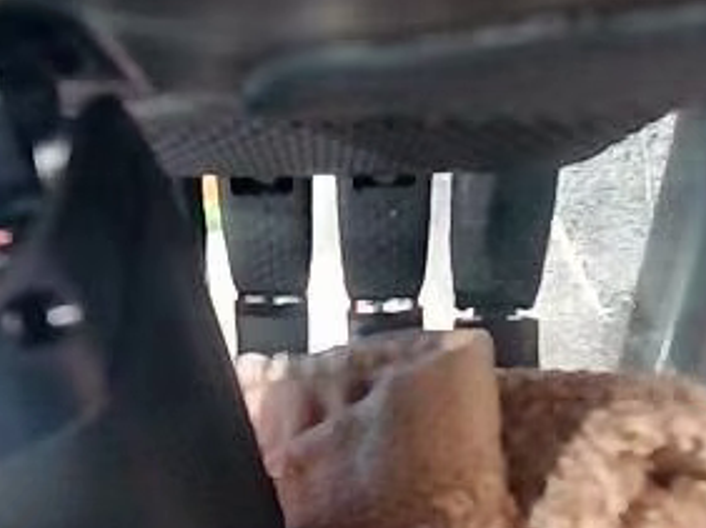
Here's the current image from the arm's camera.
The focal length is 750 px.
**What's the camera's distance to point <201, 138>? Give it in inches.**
Estimated at 3.5 inches.

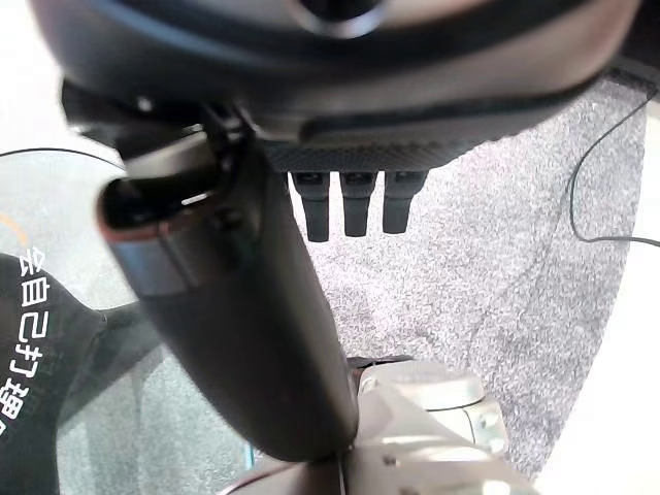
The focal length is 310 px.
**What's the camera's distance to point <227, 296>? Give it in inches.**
Estimated at 2.8 inches.

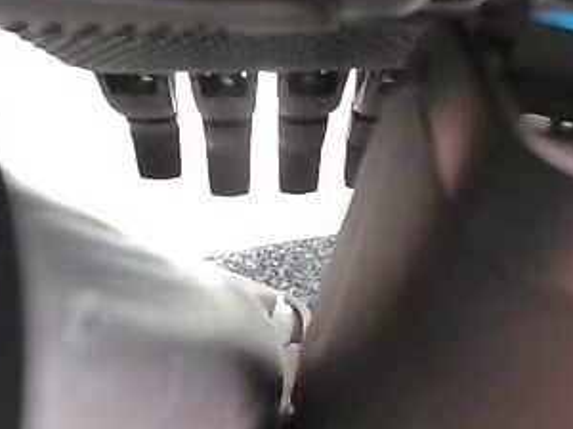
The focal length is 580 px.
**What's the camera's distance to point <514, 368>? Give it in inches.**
Estimated at 2.6 inches.

